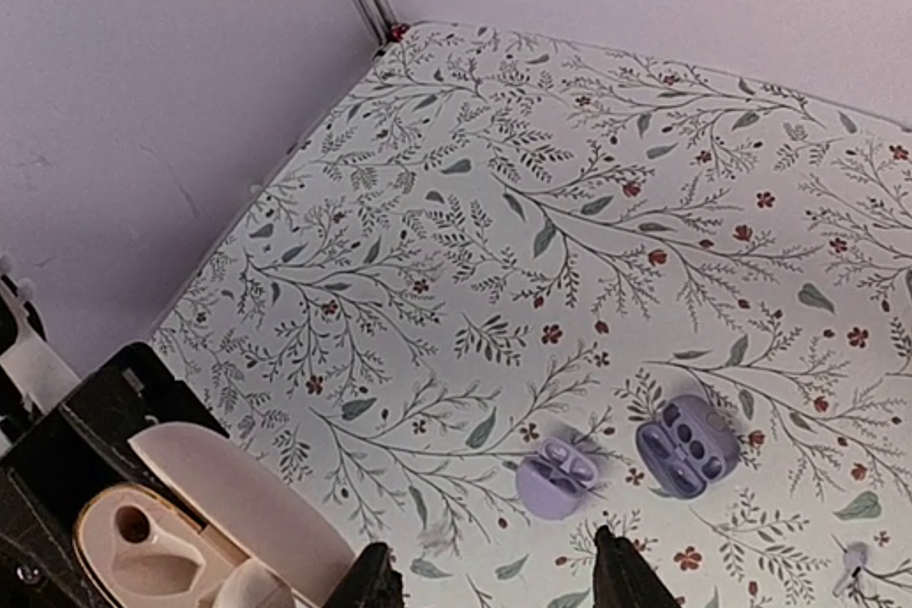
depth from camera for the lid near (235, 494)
88 mm
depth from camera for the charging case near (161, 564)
90 mm
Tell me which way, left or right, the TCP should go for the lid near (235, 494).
left
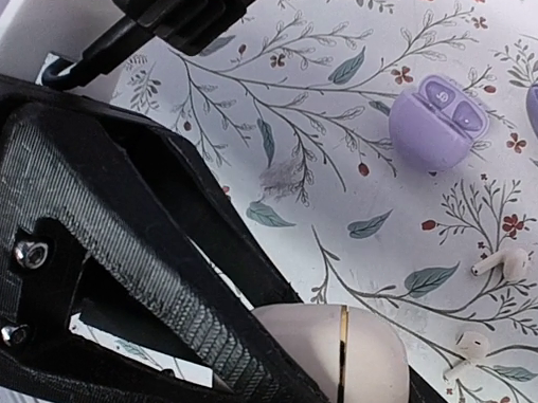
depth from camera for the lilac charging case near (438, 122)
168 mm
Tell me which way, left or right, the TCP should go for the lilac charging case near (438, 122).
right
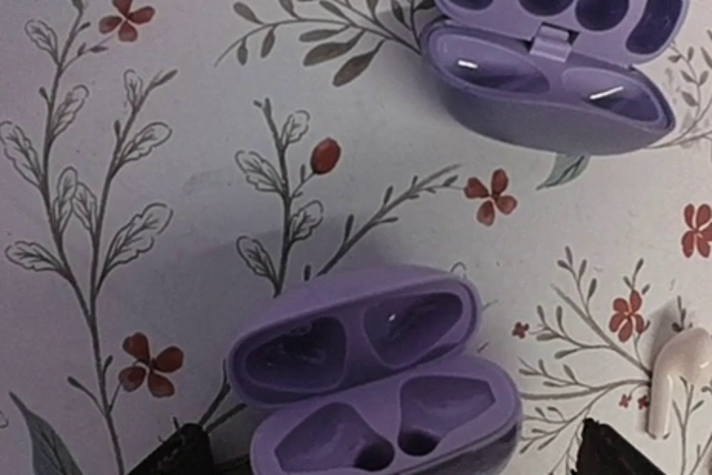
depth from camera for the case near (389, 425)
82 mm
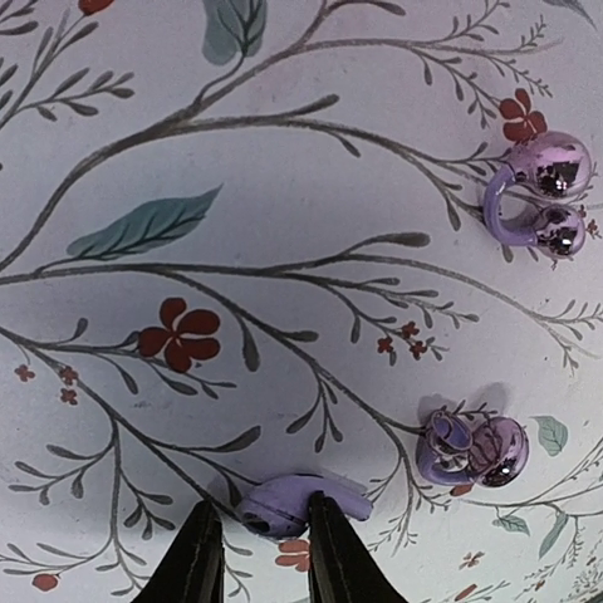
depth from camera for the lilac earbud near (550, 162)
67 mm
